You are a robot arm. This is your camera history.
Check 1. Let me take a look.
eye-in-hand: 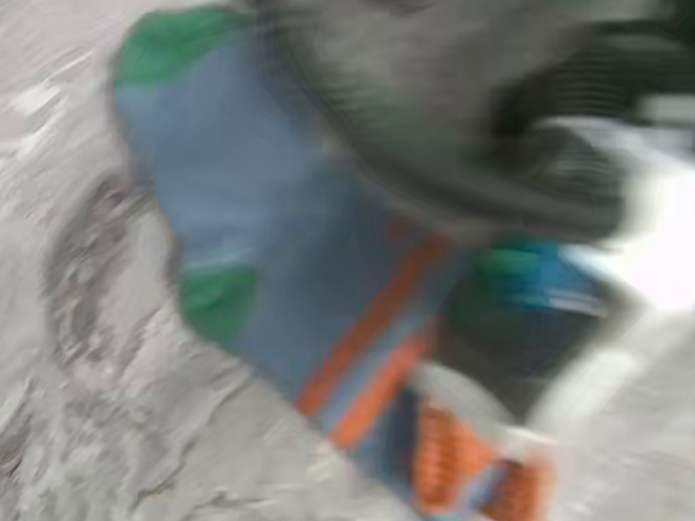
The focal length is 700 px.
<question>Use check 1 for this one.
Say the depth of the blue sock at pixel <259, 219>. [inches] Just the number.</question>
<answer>14.8</answer>
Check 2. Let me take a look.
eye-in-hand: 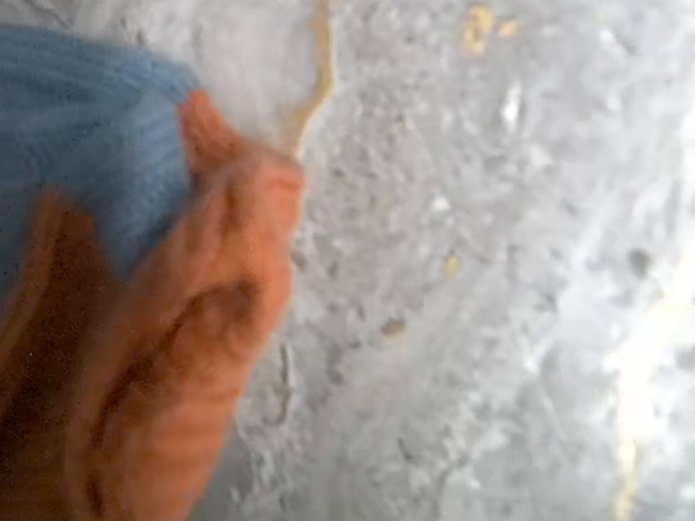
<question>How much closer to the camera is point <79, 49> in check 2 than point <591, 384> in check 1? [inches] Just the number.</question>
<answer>4.2</answer>
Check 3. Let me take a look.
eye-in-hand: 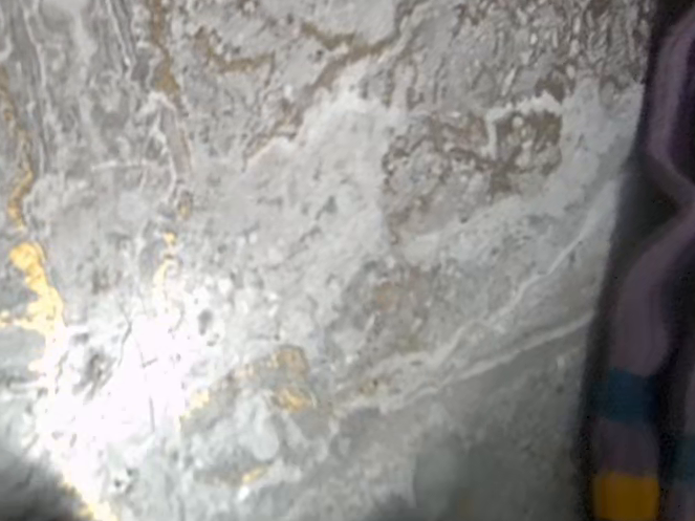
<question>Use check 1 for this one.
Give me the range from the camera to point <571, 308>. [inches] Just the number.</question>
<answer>7.5</answer>
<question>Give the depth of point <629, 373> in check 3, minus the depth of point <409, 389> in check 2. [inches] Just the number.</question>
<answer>3.3</answer>
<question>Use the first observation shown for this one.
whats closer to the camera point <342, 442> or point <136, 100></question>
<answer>point <342, 442></answer>
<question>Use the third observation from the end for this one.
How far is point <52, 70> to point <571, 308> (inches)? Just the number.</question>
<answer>13.9</answer>
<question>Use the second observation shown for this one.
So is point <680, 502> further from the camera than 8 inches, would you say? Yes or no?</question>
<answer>No.</answer>
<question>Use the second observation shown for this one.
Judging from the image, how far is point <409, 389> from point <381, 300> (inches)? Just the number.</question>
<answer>0.4</answer>
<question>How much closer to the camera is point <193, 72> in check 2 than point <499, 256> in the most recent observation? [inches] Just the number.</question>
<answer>2.8</answer>
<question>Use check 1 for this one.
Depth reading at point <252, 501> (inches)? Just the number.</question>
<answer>12.9</answer>
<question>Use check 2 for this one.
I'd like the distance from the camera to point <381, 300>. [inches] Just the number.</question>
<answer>3.7</answer>
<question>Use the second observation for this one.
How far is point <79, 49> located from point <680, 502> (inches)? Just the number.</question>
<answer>3.3</answer>
